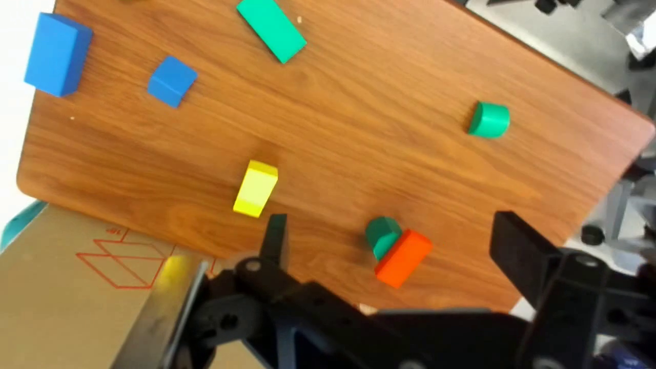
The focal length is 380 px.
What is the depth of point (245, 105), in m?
0.352
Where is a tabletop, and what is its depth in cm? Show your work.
Pixel: (358, 133)
Edges: (89, 51), (589, 212)
Size in pixels = √((589 − 89)² + (212 − 51)²) = 525 px
Real size ≈ 54.1 cm
Depth = focal length × real size / size in pixels = 380 × 54.1 / 525 = 39.2 cm
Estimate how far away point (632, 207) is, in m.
1.322
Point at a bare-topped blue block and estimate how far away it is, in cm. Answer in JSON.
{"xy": [58, 55], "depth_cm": 29.6}
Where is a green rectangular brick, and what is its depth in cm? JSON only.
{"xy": [271, 30], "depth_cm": 31.9}
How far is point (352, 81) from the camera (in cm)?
35.3
